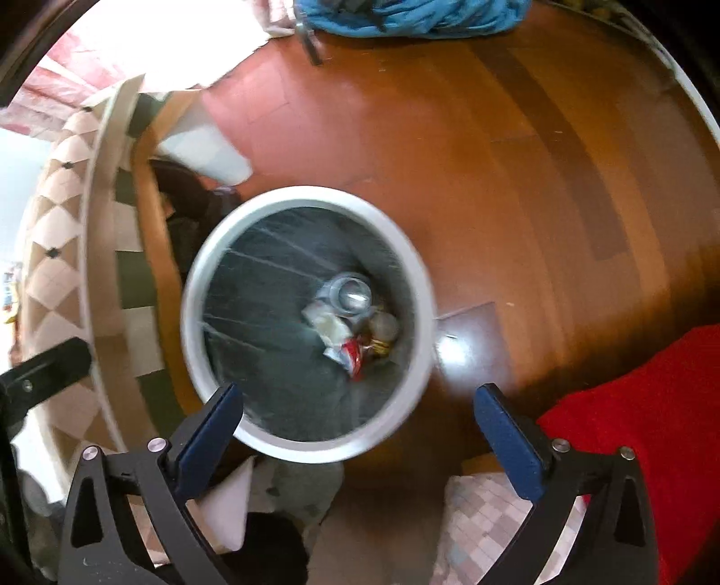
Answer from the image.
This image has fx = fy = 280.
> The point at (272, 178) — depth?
Approx. 22.0 inches
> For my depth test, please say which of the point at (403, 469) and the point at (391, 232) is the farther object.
The point at (403, 469)
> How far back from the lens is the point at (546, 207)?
Approx. 16.6 inches
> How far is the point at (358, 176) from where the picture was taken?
Approx. 20.1 inches
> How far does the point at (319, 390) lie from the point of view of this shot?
Approx. 14.3 inches
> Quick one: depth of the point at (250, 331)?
Approx. 13.4 inches
